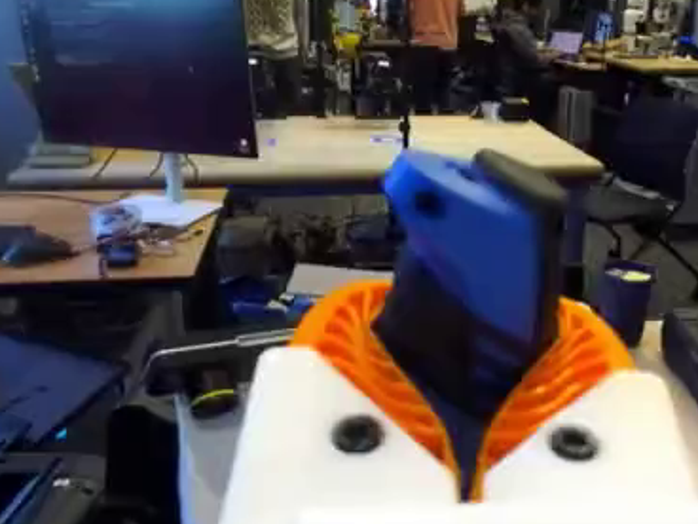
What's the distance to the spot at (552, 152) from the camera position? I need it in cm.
The depth is 229.5 cm.

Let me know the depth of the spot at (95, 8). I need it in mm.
Depth: 1690 mm.

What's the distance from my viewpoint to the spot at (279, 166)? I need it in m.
It's roughly 2.225 m from the lens.

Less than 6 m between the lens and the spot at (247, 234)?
Yes

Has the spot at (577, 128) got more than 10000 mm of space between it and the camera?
No

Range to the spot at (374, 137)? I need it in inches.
Depth: 103.5 in.

